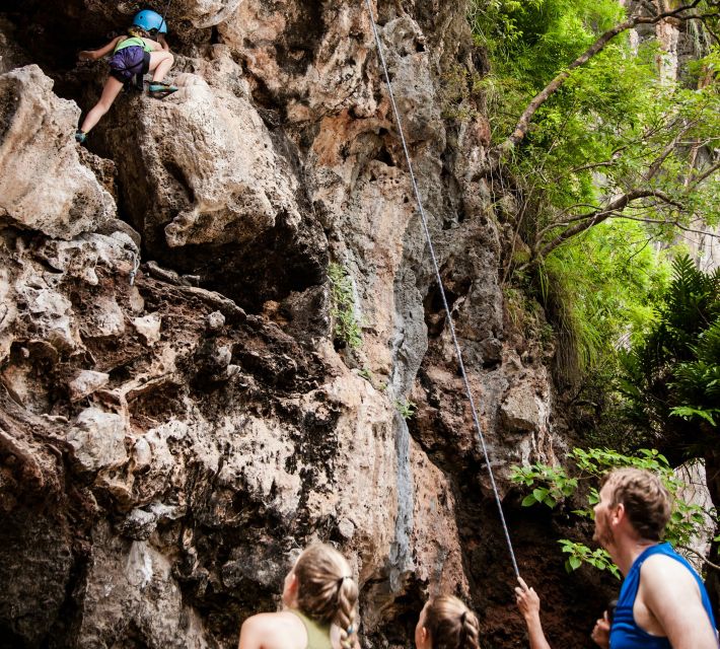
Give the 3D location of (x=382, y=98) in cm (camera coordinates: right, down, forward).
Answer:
(20, -193, 609)

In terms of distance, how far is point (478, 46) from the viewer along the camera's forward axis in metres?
8.45

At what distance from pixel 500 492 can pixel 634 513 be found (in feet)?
11.3

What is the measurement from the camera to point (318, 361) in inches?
182

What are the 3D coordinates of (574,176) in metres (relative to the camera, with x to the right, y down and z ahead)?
(2.55, -1.75, 8.45)

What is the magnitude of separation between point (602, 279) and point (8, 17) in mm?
6974

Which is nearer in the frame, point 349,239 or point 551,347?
point 349,239

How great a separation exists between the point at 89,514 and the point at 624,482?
2.32m

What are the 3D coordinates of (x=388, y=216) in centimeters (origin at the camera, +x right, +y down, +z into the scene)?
(24, -91, 602)

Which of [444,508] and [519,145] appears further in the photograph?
[519,145]

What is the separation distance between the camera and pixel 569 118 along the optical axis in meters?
7.90

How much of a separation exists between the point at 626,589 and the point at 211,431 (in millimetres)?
2314

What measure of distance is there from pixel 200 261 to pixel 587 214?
5.05 metres

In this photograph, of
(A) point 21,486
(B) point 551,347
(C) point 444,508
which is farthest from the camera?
(B) point 551,347

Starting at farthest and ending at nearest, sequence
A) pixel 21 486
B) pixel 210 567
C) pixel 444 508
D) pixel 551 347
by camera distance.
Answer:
1. pixel 551 347
2. pixel 444 508
3. pixel 210 567
4. pixel 21 486

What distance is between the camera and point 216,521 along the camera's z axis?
12.4 feet

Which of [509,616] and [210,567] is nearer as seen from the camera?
[210,567]

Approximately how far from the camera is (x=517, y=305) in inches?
286

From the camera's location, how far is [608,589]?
5.90 metres

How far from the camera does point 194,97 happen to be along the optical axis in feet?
14.6

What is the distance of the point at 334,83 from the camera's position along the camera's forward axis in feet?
18.4

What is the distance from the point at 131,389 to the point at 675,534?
4094 millimetres

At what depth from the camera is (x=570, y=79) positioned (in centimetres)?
770
